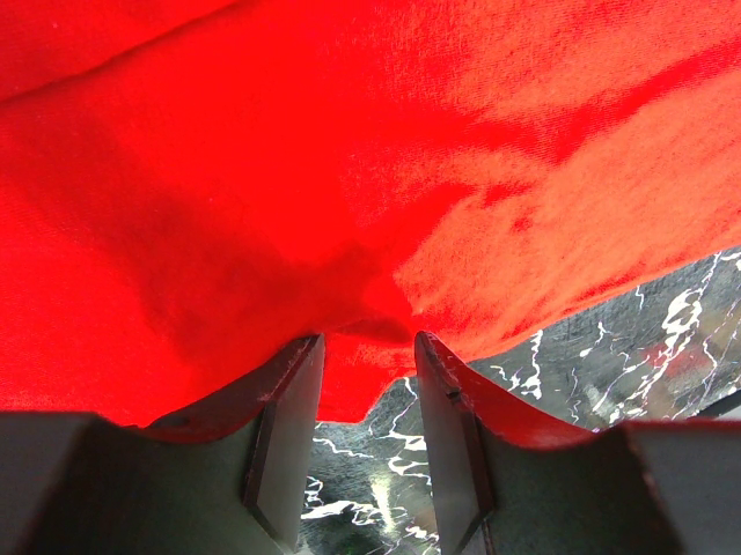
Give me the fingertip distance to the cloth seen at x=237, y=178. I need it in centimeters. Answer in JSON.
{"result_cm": 6.7}

